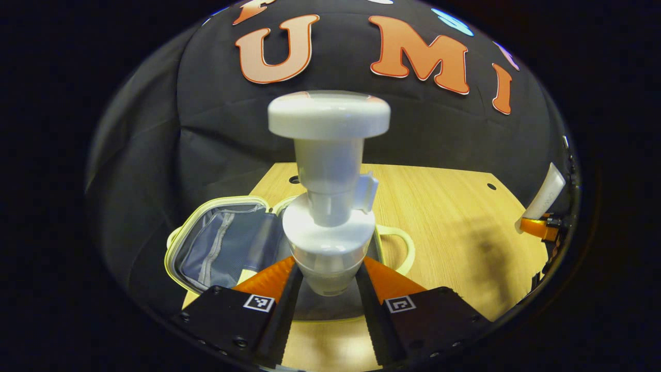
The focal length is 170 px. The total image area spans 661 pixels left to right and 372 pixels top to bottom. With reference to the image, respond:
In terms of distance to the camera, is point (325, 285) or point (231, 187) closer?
point (325, 285)

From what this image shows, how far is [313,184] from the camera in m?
0.067

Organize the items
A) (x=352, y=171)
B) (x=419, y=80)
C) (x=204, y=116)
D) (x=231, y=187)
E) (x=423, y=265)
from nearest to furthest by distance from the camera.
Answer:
1. (x=352, y=171)
2. (x=423, y=265)
3. (x=419, y=80)
4. (x=204, y=116)
5. (x=231, y=187)

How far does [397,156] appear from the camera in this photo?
62.4 cm

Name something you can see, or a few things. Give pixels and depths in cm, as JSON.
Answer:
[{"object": "pump bottle", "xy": [328, 206], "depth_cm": 7.3}]

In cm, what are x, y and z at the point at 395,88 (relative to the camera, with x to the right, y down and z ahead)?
(21.2, -36.7, 41.1)

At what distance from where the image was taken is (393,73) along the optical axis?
370 mm

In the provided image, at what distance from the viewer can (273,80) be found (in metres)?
0.407

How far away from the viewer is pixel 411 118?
488mm

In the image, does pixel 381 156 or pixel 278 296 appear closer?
pixel 278 296

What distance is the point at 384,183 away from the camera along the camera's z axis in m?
0.560

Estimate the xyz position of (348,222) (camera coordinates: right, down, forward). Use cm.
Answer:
(1.0, 2.0, 8.4)

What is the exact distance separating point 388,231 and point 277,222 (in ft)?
0.815

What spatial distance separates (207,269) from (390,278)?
346mm

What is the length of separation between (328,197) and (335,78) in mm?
517

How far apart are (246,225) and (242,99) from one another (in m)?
0.483

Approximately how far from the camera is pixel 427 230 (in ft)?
1.212

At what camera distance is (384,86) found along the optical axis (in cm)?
41.3
